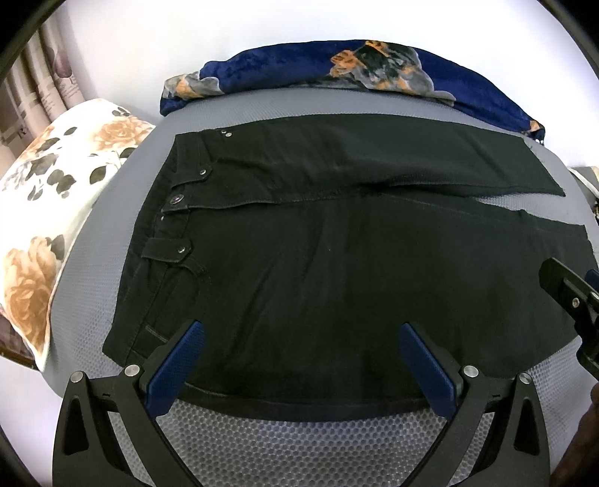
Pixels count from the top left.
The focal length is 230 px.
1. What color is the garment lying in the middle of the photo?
The garment is black.
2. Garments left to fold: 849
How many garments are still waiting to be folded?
There are 849 garments left to fold.
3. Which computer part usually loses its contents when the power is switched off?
RAM
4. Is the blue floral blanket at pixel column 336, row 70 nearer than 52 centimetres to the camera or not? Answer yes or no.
Yes.
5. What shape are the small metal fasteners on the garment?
The fasteners are round.
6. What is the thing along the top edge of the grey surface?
A plush floral cloth
